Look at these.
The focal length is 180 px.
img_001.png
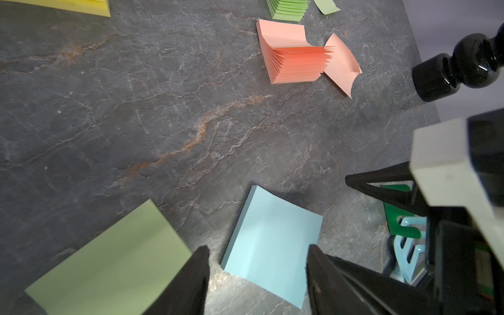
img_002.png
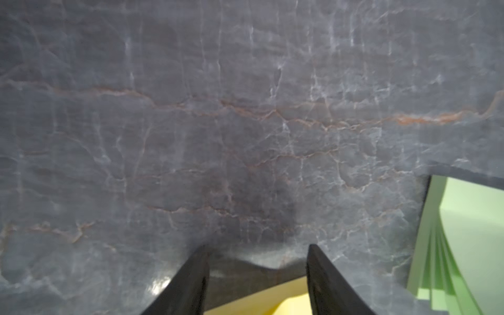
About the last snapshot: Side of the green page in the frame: right.
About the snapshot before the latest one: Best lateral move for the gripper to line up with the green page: left.
